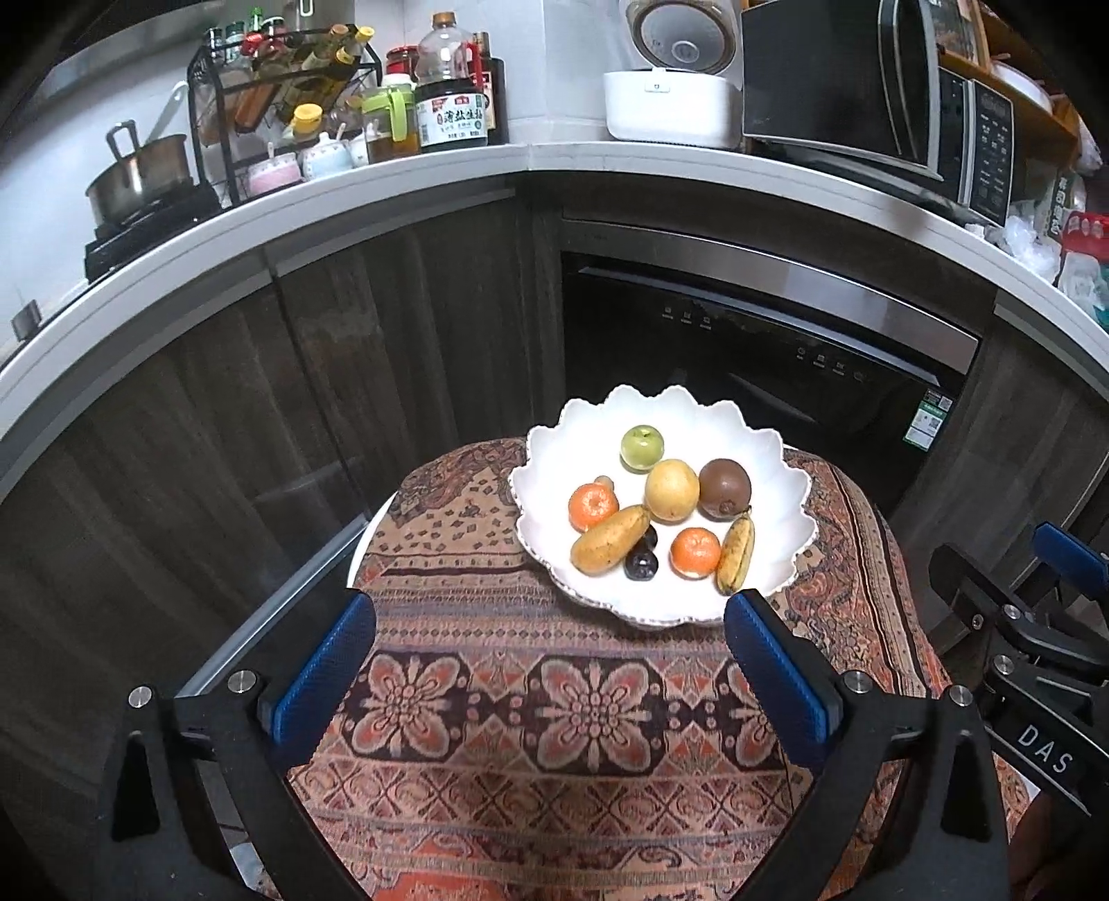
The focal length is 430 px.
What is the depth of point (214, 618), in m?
0.347
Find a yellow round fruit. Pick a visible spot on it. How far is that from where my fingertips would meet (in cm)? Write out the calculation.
Where the fingertips would meet: pixel (548, 582), depth ~ 13.1 cm
Yellow round fruit: pixel (671, 492), depth ~ 38.3 cm
Ahead = object depth - fingertip depth = 38.3 - 13.1 = 25.2 cm
Right of the fingertips ~ 11.4 cm
Down from the fingertips ~ -1.5 cm
Distance = sqrt(ahead**2 + right**2 + down**2) = sqrt(25.2**2 + 11.4**2 + (-1.5)**2) = 27.7 cm
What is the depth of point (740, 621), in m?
0.100
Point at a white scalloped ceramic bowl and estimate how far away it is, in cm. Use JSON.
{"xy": [568, 455], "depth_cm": 44.2}
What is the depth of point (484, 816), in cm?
22.8
